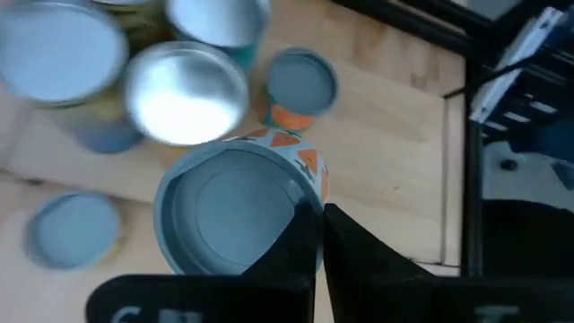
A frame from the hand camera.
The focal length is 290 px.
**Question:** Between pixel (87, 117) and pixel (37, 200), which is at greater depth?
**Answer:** Pixel (37, 200) is farther.

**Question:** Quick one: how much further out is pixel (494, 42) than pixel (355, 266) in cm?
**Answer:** Depth difference is 36 cm.

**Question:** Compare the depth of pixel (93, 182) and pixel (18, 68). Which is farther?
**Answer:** Pixel (93, 182) is deeper.

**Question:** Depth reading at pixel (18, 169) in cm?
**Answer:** That's 22 cm.

